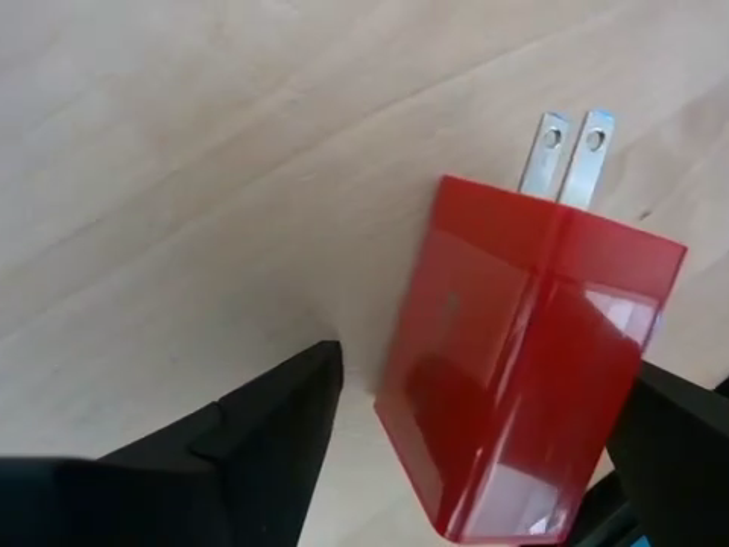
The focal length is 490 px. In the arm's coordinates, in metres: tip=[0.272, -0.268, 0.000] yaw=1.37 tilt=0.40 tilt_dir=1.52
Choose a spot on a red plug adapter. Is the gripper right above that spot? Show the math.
Red plug adapter: at (526, 357)
Where the gripper would land: (461, 364)
Offset right in the image ≈ -0.005 m, ignoring height (the point only appears right of the landing spot because of the viewpoint)
Offset up in the image ≈ 0.016 m
Image right, in the arm's axes = (cos(yaw), sin(yaw)) = (cos(1.37), sin(1.37)) = (0.199, 0.980)
Image up, in the arm's axes = (-sin(yaw), cos(yaw)) = (-0.980, 0.199)
Move = offset right × image right + offset up × image up = -0.005 × (0.199, 0.980) + 0.016 × (-0.980, 0.199) = (-0.017, -0.002) m
New position = tip + move = (0.272, -0.268) + (-0.017, -0.002) = (0.255, -0.270) m
Distance to move = √((-0.017)² + (-0.002)²) = 0.017 m
Lined up (within 0.02 m)? 0.017 < 0.02, so yes
